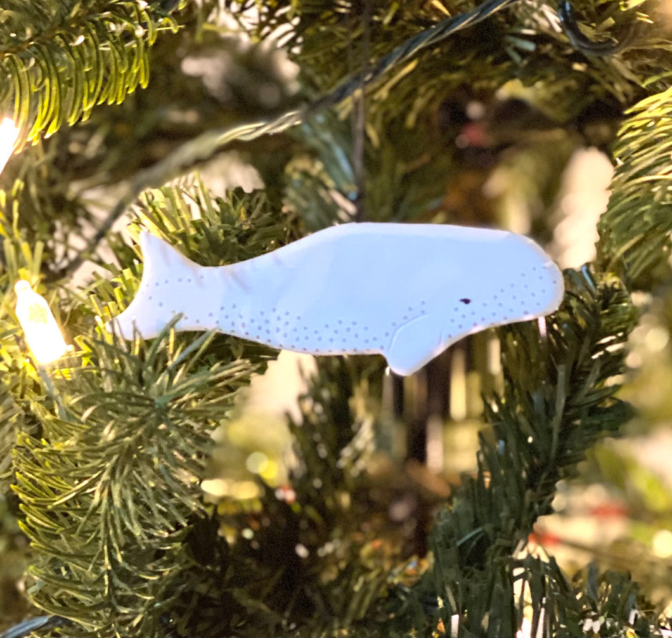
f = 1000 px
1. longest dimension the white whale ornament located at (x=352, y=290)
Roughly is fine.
10 centimetres
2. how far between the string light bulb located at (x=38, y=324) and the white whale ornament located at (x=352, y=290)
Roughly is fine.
7 centimetres
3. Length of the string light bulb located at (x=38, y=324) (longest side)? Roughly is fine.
2 centimetres
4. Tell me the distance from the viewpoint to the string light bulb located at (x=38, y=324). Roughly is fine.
22 centimetres
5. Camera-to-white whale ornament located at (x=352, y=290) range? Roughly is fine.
22 centimetres
